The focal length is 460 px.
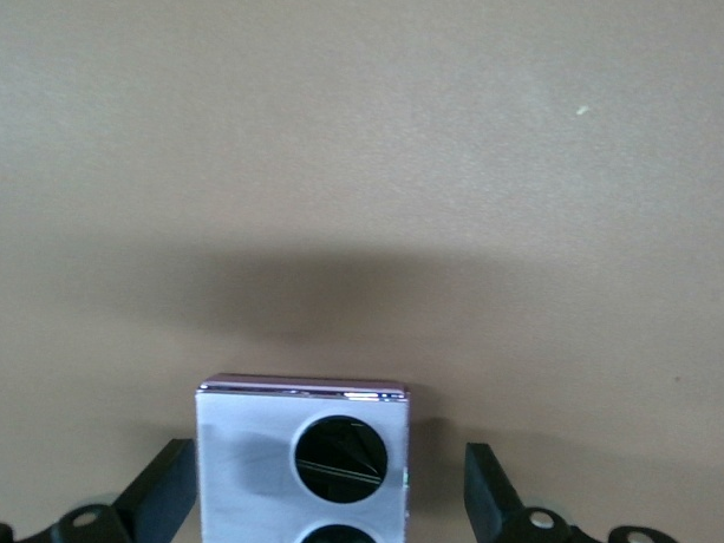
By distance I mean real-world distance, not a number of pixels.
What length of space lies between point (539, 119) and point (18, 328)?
0.203 metres

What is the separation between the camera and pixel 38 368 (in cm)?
17.4

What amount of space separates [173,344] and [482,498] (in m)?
0.118

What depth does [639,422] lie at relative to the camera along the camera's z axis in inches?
6.22

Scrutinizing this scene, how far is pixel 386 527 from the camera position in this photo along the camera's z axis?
155 millimetres

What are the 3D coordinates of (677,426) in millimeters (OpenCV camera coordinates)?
(110, 54, 157)

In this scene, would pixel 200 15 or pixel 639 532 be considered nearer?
pixel 639 532

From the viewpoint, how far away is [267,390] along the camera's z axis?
0.510ft

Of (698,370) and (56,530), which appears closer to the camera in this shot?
(56,530)

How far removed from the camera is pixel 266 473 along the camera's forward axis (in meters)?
0.157

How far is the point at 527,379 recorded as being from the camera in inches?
6.28

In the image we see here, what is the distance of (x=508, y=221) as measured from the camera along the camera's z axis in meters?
0.154

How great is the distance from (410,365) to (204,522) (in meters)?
0.093

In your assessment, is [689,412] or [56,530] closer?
[56,530]

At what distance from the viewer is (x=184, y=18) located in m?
0.154

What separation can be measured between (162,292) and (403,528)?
0.120 meters

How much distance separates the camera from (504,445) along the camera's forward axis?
163mm

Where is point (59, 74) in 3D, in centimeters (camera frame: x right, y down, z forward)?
(-10.6, -6.9, 16.0)

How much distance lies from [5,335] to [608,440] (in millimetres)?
227

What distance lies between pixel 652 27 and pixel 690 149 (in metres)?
0.040

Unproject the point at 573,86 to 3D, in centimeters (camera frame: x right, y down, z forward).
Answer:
(6.8, -5.9, 14.7)
